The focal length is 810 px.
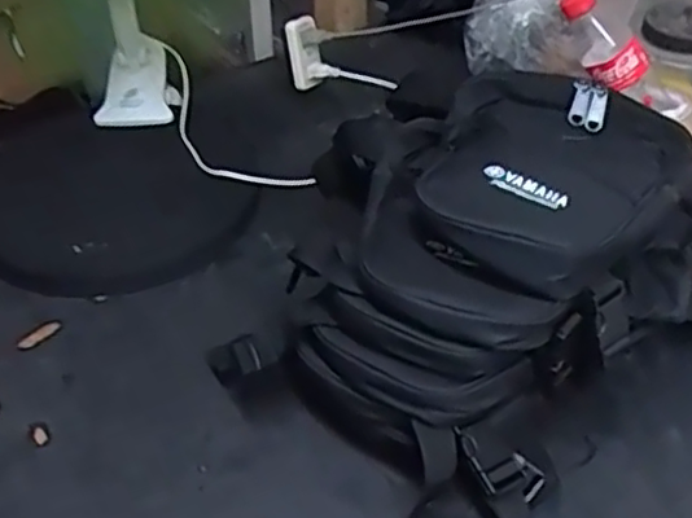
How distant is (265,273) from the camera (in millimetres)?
771

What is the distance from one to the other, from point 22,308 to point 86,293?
5.4 centimetres

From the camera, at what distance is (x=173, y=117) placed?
90.6 cm

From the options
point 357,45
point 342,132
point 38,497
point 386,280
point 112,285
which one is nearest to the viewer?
point 386,280

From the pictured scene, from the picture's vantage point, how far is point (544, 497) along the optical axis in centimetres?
55.0

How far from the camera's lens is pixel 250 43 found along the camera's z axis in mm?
1545

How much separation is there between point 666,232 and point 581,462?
20.8 cm

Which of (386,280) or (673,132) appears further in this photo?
(673,132)

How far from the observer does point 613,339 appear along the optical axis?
54.5cm

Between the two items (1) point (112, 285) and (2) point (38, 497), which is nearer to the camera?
(2) point (38, 497)

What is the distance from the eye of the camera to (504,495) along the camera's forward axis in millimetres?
534

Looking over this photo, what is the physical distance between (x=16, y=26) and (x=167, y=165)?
561 millimetres

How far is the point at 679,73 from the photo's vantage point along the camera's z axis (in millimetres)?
841

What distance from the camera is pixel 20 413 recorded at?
25.06 inches

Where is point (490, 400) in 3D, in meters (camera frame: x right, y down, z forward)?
(0.096, 0.094, 0.540)

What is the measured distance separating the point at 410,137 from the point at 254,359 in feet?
0.742

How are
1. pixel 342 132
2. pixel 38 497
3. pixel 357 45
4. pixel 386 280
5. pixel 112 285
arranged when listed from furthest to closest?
pixel 357 45, pixel 342 132, pixel 112 285, pixel 38 497, pixel 386 280

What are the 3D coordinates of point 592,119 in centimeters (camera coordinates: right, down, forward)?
(20.5, -11.6, 66.7)

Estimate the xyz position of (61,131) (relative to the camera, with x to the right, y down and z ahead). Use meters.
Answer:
(-0.312, -0.140, 0.901)

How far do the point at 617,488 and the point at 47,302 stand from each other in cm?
49.8

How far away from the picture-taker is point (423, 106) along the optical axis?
0.815 meters

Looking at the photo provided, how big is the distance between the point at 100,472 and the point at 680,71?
0.679 metres

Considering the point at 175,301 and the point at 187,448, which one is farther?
the point at 175,301
